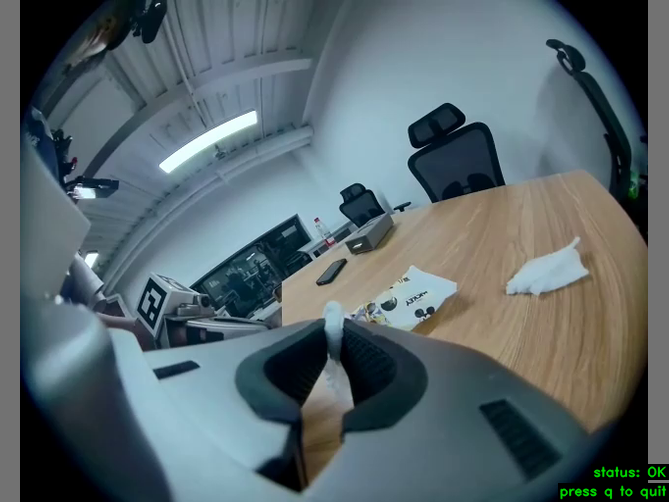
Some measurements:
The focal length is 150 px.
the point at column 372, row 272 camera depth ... 15.9 in
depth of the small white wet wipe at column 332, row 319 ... 4.0 in
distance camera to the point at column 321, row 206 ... 117.0 in
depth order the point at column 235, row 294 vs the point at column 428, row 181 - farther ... the point at column 235, row 294
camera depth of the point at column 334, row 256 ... 30.7 in
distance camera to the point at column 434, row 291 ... 6.9 in
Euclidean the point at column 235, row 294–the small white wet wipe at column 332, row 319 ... 129.8 in
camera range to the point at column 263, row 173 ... 101.4 in
